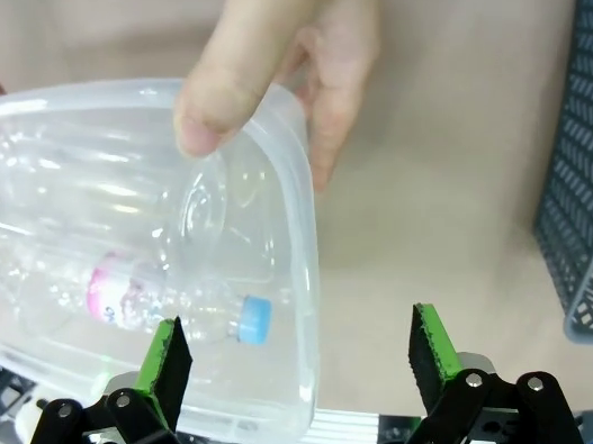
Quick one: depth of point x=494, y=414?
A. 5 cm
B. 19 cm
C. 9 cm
C
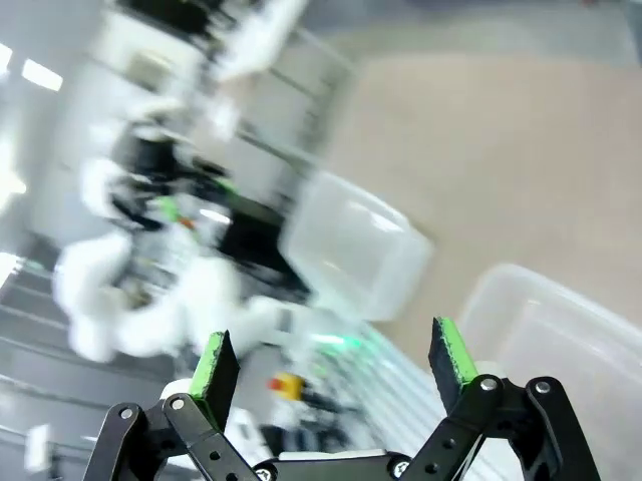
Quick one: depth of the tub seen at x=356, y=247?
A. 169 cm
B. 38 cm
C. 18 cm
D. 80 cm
D
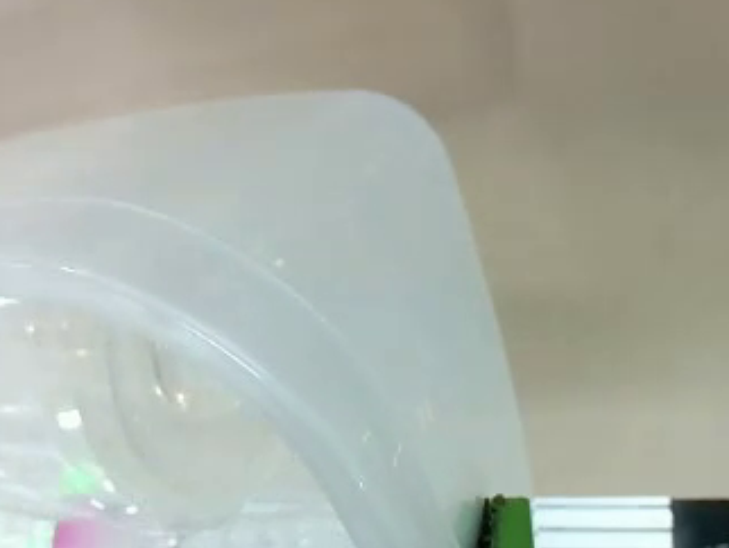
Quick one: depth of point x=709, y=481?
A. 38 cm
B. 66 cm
A
